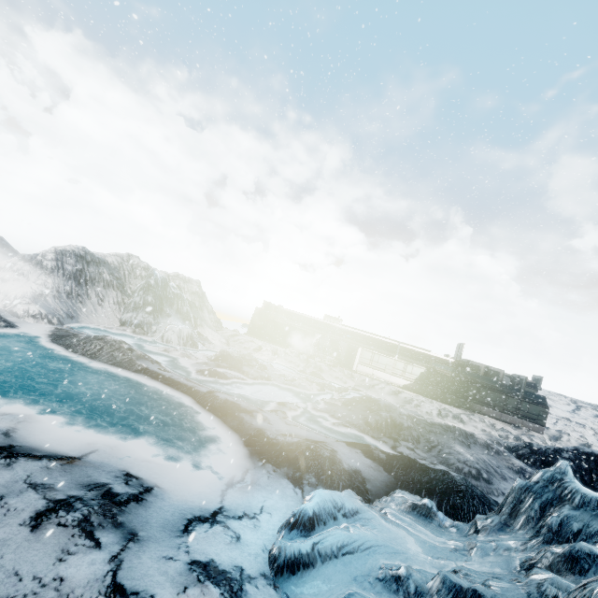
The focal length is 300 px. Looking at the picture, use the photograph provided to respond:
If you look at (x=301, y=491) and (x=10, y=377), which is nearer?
(x=301, y=491)

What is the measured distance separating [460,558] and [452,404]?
28594 mm

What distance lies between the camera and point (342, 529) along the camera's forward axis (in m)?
6.49

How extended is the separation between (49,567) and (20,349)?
1288 centimetres

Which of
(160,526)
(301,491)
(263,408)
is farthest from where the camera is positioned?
(263,408)

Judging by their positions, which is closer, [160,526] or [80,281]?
[160,526]

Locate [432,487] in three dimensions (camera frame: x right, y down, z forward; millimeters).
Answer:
(4418, 6248, 9922)

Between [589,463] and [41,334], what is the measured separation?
3126 centimetres

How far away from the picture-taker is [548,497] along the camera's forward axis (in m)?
6.02

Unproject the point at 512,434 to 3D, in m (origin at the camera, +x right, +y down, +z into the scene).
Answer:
(18.28, 11.64, 25.59)

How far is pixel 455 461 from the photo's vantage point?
13984 millimetres

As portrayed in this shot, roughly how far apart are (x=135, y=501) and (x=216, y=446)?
4049mm

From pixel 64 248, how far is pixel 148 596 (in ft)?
83.7

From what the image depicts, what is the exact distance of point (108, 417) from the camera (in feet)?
32.9

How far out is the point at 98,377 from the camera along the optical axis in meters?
13.0

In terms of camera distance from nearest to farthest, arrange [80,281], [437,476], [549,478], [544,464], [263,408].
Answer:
[549,478] < [437,476] < [263,408] < [544,464] < [80,281]

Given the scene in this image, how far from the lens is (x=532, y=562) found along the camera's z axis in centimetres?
492

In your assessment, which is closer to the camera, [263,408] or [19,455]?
[19,455]

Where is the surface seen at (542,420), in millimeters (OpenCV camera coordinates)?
(23023, 11445, 28281)

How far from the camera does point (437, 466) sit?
11000mm

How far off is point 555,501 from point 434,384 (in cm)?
2743

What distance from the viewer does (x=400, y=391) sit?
2888cm

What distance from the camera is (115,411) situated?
10.6 m
